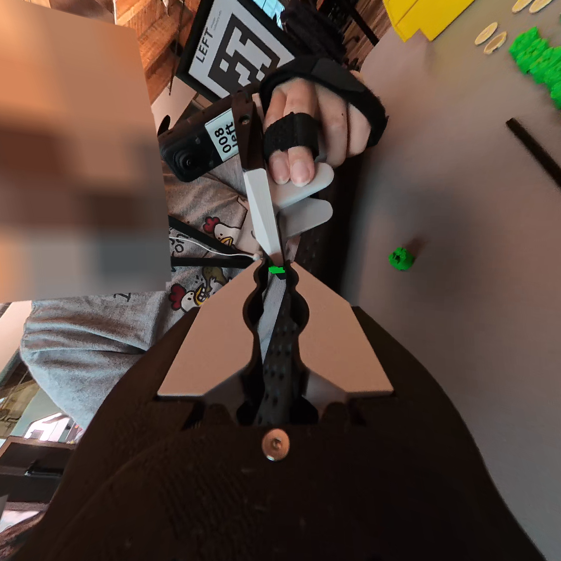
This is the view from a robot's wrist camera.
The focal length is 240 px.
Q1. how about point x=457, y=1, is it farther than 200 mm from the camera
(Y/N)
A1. Y

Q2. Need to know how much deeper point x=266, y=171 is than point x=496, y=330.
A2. Just about 34 mm.

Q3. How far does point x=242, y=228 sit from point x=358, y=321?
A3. approx 324 mm

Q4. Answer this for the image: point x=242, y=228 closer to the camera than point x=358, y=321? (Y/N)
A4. N

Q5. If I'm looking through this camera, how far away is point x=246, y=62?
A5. Point x=246, y=62 sits about 655 mm away.

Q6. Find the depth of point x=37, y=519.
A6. 954 mm from the camera.

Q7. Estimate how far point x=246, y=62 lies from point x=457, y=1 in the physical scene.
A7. They're about 561 mm apart.

